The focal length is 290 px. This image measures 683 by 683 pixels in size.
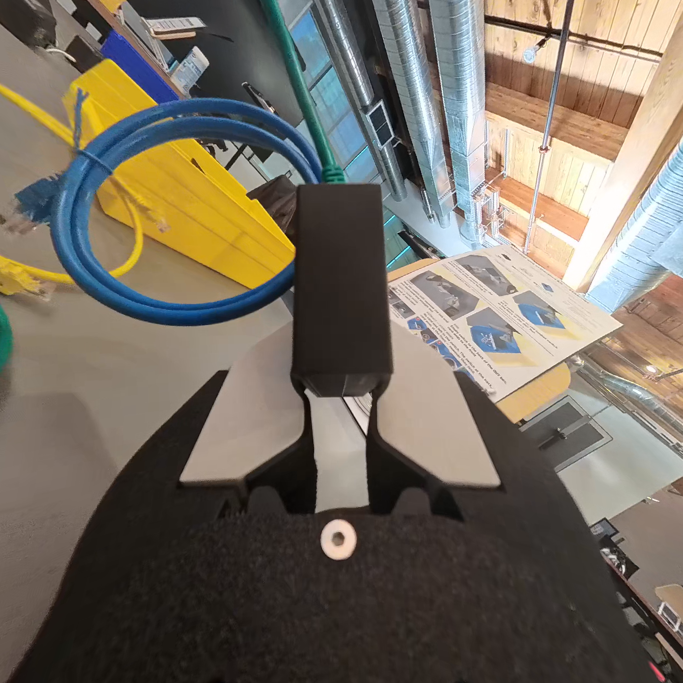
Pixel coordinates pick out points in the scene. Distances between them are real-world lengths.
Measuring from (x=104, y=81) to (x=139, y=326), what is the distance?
0.36 metres

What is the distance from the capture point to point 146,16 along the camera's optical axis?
8.061 feet

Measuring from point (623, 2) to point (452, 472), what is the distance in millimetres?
3640

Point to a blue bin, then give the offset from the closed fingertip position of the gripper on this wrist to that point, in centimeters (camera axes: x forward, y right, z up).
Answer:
(136, 70), offset (97.2, -79.6, 104.6)

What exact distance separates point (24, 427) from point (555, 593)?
0.19 meters

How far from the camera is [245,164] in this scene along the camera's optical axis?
4854 millimetres

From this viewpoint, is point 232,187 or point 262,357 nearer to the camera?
point 262,357

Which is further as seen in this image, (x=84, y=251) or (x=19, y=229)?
(x=19, y=229)

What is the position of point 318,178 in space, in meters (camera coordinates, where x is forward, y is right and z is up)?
(0.117, -0.010, 0.067)

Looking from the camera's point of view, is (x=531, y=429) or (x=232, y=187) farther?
(x=531, y=429)

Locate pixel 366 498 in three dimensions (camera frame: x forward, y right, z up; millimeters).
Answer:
(326, 28, -178)

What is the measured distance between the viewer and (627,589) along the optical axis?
2767mm

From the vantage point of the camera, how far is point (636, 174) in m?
2.15

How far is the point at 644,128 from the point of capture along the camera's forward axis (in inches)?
75.19

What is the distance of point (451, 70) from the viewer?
285.0 centimetres

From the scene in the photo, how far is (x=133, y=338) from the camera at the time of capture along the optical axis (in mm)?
215

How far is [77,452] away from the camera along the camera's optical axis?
0.14 metres

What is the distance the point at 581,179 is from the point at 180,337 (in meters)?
4.57
